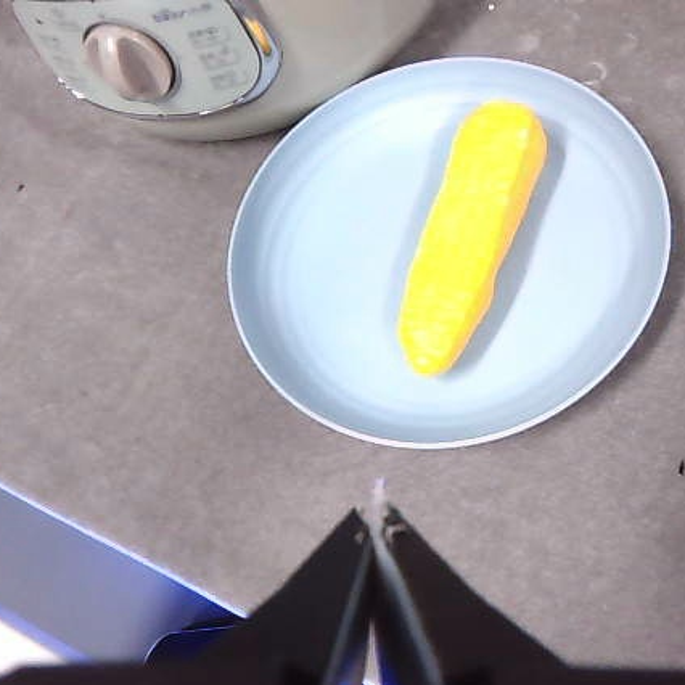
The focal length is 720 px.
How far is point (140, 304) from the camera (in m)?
0.380
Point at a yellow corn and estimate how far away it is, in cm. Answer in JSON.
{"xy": [499, 148], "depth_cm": 31.9}
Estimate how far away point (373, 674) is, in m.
0.181
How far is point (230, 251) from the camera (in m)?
0.353
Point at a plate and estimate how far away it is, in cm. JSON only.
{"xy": [335, 208], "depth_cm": 37.1}
